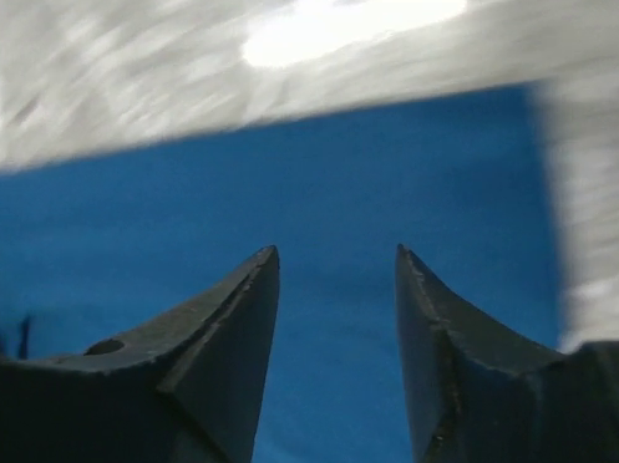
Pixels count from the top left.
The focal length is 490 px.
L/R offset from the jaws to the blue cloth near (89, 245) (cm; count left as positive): 17.8
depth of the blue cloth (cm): 33.7
